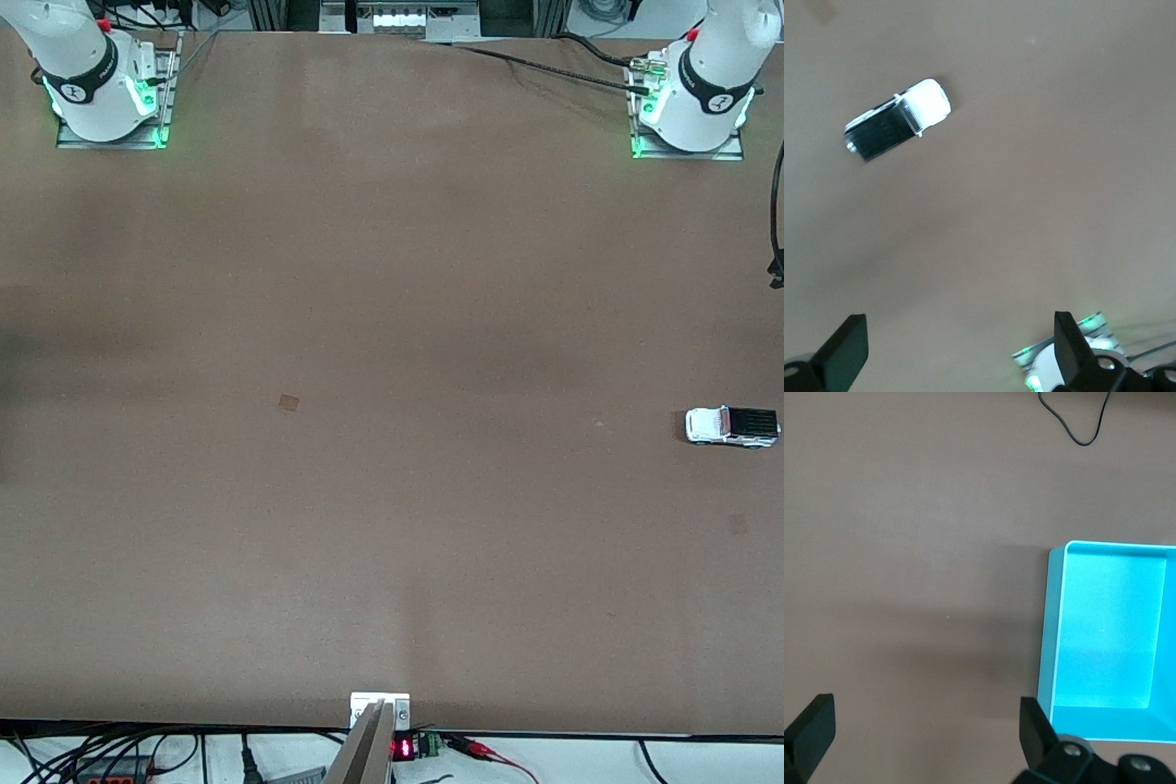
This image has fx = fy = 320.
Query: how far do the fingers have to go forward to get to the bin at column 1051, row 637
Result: ~354 millimetres
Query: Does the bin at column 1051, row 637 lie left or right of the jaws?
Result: right
